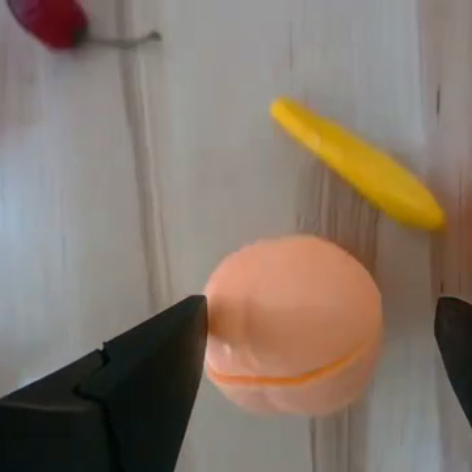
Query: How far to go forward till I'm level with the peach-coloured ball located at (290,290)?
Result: I'd say 0.4 in.
